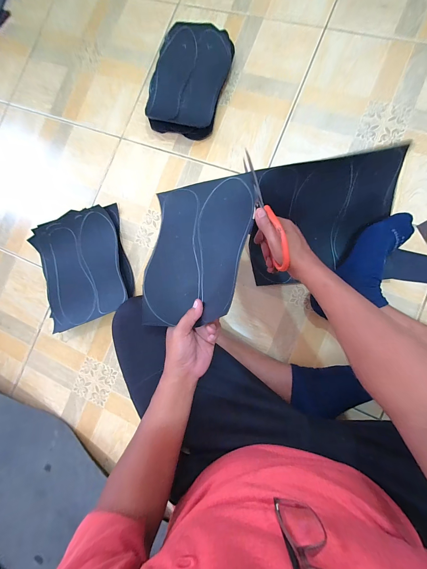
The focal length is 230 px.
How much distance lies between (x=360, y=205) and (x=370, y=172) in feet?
0.198

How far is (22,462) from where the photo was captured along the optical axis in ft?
1.836

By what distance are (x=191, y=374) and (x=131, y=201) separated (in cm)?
46.0

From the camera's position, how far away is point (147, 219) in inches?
22.80

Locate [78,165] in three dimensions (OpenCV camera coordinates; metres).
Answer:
(-0.370, -0.326, 0.631)

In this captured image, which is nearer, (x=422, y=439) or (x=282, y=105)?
(x=422, y=439)

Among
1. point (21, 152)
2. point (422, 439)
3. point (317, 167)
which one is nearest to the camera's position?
point (422, 439)

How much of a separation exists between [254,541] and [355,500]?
129mm

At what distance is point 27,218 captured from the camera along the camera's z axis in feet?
2.104

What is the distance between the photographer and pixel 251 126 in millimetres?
557

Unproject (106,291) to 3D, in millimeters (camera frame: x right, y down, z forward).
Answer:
(-254, 17, 544)

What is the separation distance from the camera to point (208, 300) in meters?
0.362

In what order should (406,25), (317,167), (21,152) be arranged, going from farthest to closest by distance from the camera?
(21,152), (406,25), (317,167)

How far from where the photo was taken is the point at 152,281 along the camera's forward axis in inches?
15.47

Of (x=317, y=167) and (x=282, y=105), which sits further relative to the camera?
(x=282, y=105)

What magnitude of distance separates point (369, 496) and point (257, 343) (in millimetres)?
282

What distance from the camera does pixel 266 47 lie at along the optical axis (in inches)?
22.09

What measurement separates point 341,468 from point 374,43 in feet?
2.805

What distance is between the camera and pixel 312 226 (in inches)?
18.75

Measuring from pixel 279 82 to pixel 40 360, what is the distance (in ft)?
2.994

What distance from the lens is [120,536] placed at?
0.812ft

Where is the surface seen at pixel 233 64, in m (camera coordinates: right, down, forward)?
(0.049, -0.550, 0.575)
